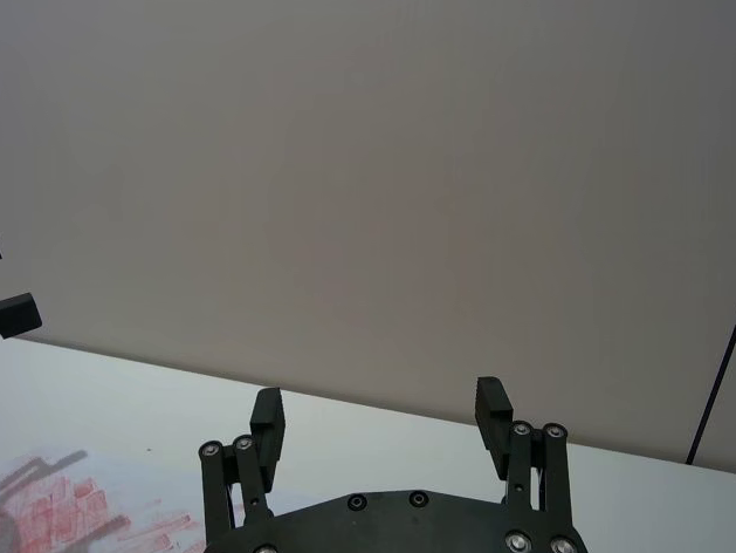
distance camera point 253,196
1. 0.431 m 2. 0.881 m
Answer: 1
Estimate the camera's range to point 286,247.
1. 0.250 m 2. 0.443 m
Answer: 2
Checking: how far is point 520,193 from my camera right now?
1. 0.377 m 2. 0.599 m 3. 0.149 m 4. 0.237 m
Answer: 1
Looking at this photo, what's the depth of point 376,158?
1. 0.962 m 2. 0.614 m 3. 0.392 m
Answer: 3
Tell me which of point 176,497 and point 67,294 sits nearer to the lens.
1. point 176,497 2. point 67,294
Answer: 1
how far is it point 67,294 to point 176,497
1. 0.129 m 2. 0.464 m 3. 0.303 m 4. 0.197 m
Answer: 3
